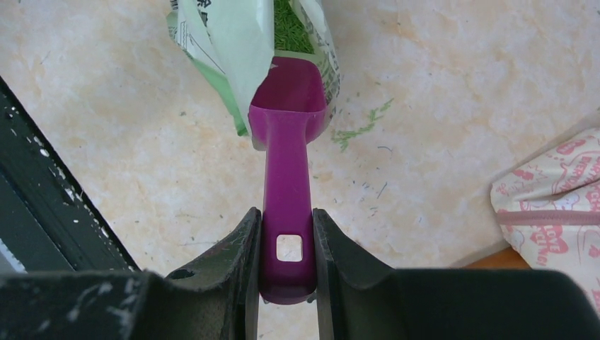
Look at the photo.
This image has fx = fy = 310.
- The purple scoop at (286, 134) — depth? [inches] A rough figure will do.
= 7
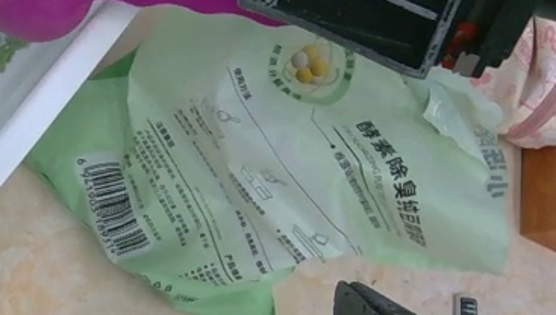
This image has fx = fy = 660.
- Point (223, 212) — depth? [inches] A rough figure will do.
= 15
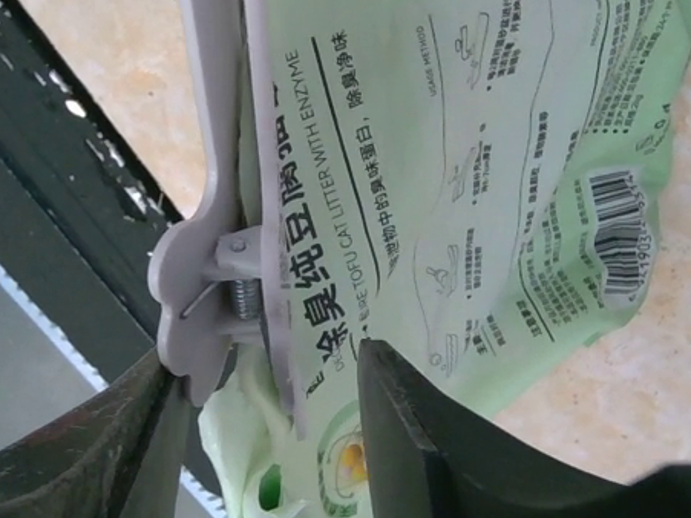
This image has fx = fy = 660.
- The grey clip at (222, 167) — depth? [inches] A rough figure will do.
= 5
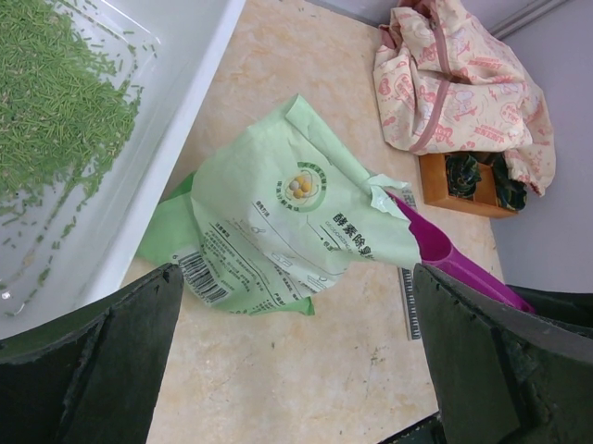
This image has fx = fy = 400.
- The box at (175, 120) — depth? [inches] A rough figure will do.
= 13
